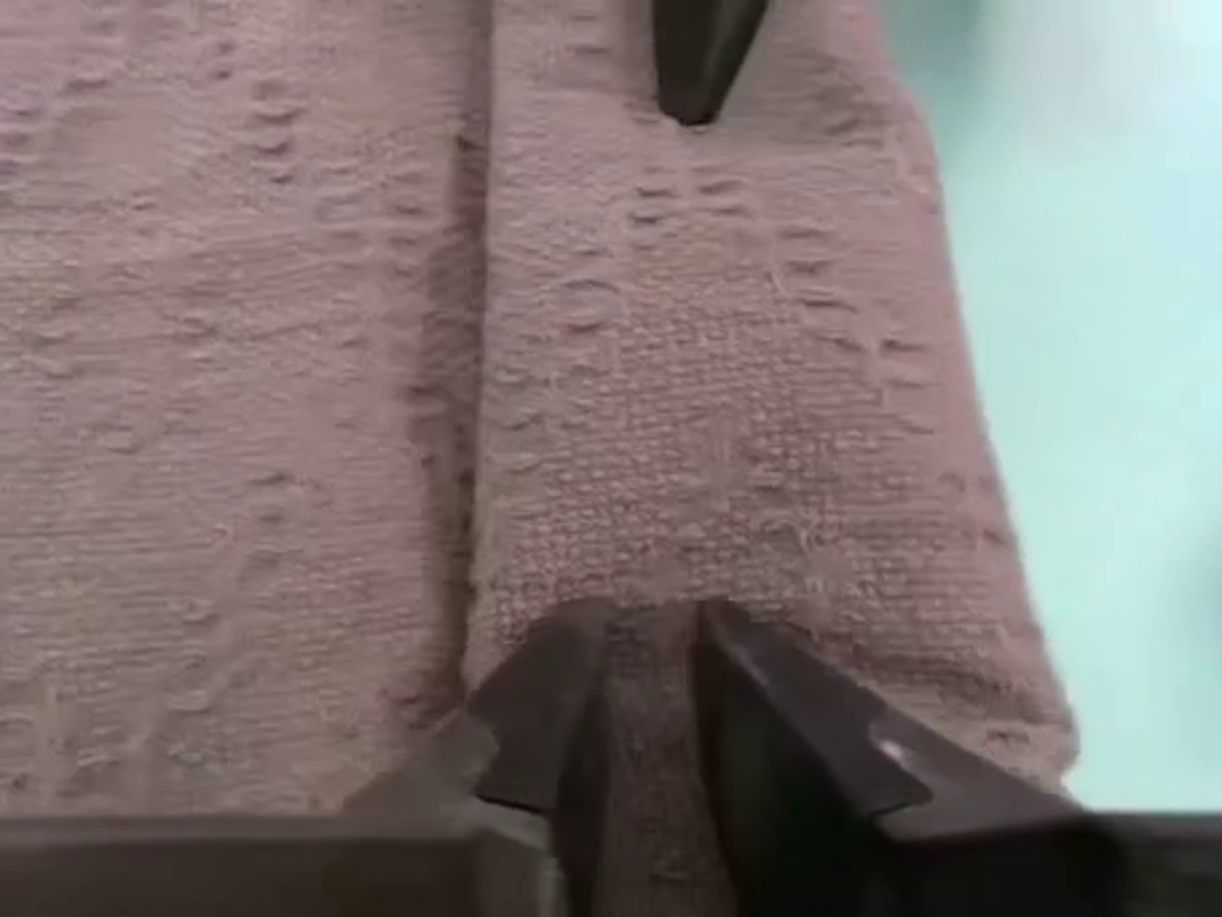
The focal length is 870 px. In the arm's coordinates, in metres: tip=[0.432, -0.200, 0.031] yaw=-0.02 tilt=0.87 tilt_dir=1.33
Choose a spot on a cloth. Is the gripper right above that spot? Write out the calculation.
Cloth: pixel (274, 347)
Going straight down, the gripper lands at: (644, 641)
Gap right in the image: about -0.053 m
Gap up in the image: about 0.047 m
Image right, in the arm's axes = (cos(yaw), sin(yaw)) = (cos(-0.02), sin(-0.02)) = (1.000, -0.020)
Image up, in the arm's axes = (-sin(yaw), cos(yaw)) = (0.020, 1.000)
Move = gap right * image right + gap up * image up = -0.053 * (1.000, -0.020) + 0.047 * (0.020, 1.000) = (-0.052, 0.048) m
Target = tip + move = (0.432, -0.200) + (-0.052, 0.048) = (0.380, -0.152) m
Length of the move = sqrt((-0.052)^2 + 0.048^2) = 0.071 m
Lined up (within 0.02 m)? 0.071 >= 0.02, so no
